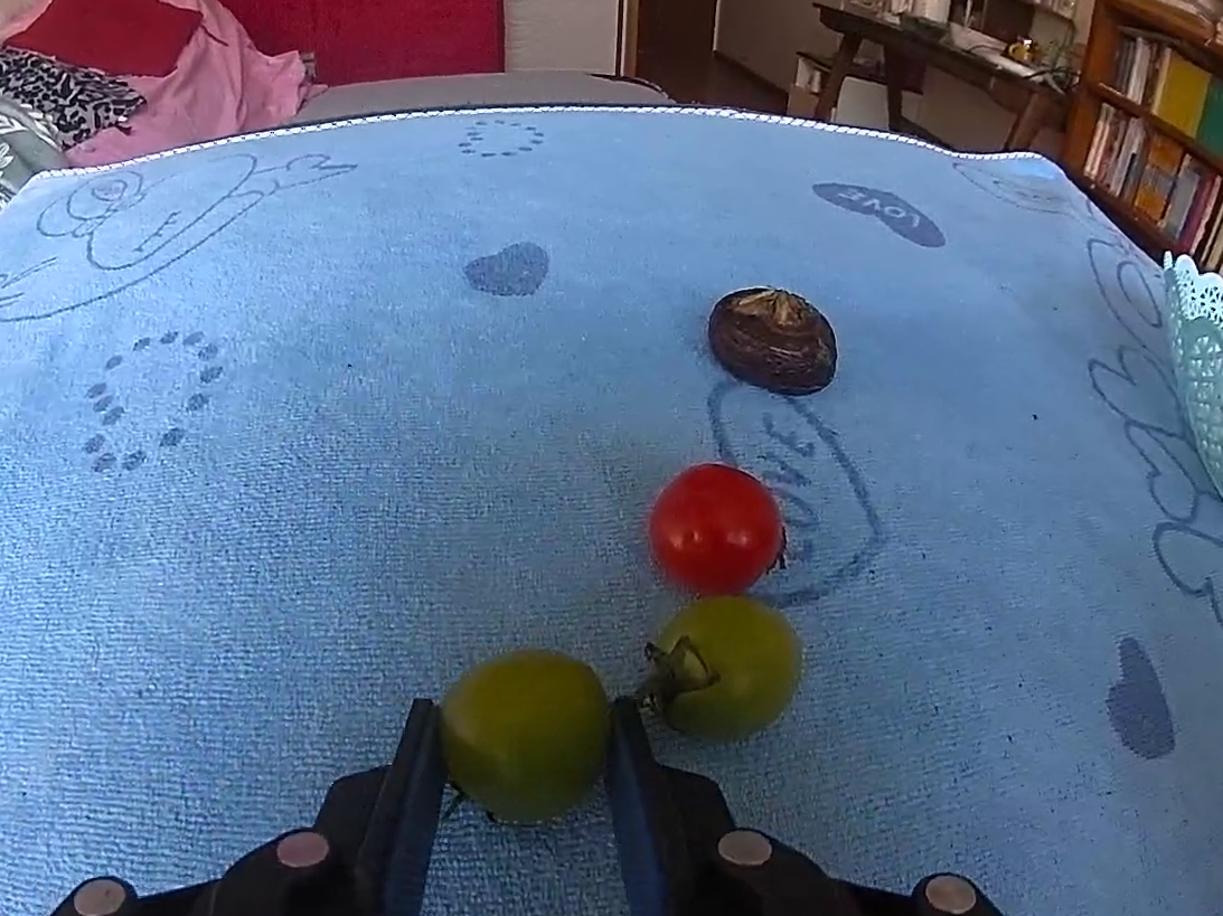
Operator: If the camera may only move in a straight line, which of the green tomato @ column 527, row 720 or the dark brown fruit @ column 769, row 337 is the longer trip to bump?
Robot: The dark brown fruit.
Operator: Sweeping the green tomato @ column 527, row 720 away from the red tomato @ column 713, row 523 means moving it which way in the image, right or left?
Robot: Left.
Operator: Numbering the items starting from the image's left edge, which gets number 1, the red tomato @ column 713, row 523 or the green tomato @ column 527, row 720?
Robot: The green tomato.
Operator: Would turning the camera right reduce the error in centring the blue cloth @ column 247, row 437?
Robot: No.
